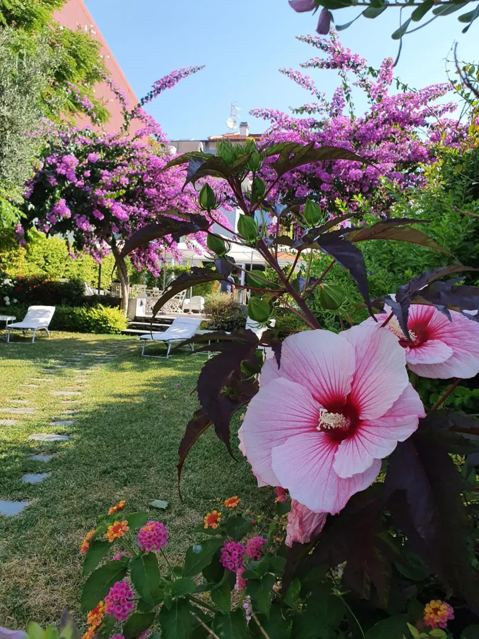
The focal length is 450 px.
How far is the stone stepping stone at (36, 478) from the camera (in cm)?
321.1
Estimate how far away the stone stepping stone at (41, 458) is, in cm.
356.4
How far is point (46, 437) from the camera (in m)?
4.039
